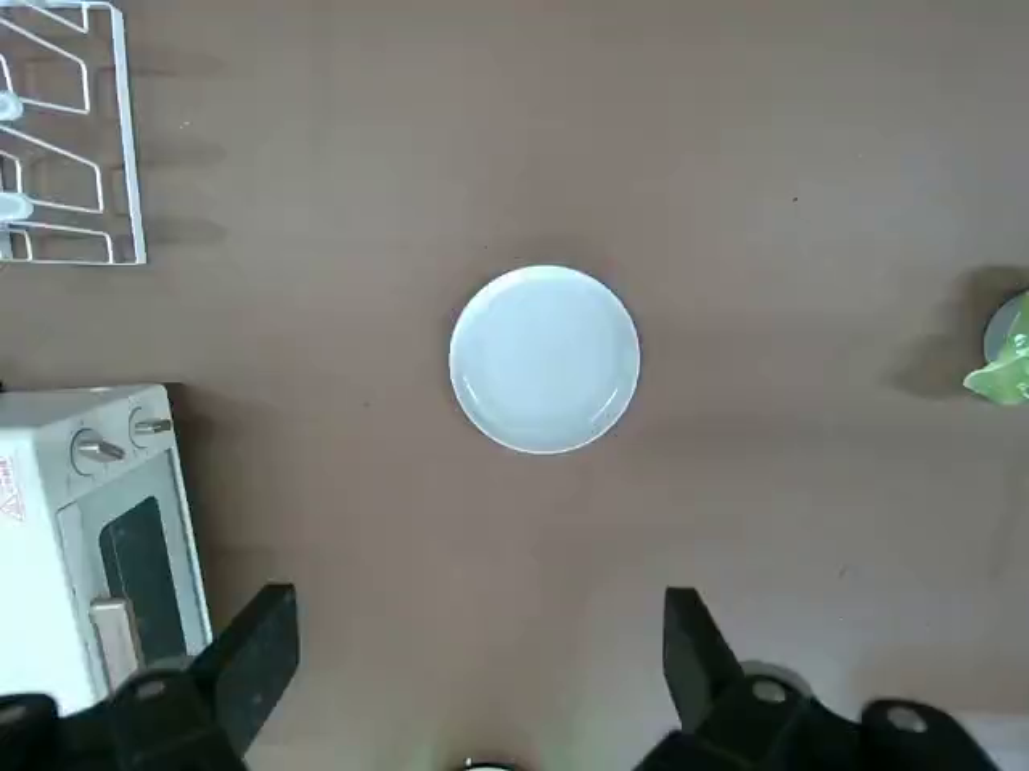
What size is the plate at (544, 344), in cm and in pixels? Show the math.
Real size: about 18.4 cm
Opposite edges: (449, 359), (639, 359)
Size in pixels = 639 - 449 = 190 px
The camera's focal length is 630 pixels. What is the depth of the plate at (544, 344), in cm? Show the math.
Distance = focal length * real size / size in pixels = 630 * 18.4 / 190 = 61.0 cm
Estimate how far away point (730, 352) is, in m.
0.623
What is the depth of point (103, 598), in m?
0.492
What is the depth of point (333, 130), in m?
0.580
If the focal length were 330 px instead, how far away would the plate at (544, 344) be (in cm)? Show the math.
Distance = focal length * real size / size in pixels = 330 * 18.4 / 190 = 32.0 cm
